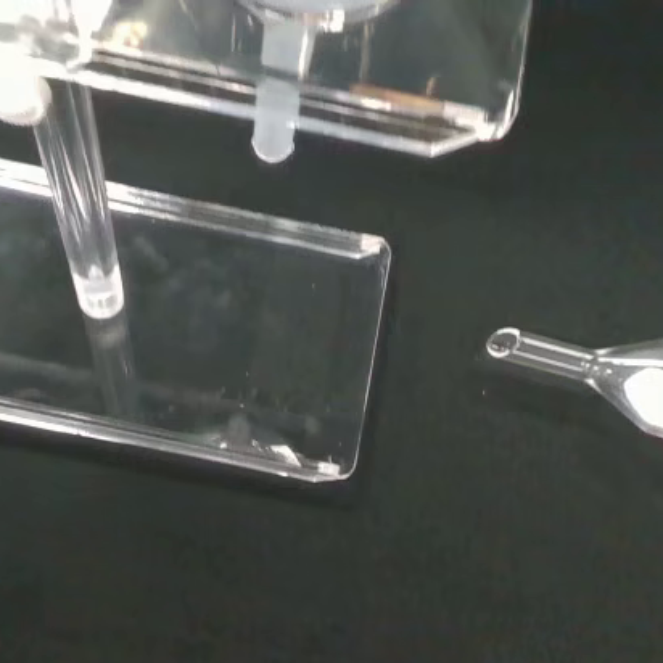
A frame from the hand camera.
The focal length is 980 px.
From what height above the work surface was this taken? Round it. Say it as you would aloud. thirty-two centimetres
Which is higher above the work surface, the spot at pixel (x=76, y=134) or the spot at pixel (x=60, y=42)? the spot at pixel (x=60, y=42)
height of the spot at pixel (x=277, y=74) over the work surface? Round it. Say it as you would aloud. eighteen centimetres
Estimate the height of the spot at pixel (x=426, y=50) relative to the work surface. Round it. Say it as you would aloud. eighteen centimetres
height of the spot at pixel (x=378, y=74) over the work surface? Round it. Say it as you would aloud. eighteen centimetres
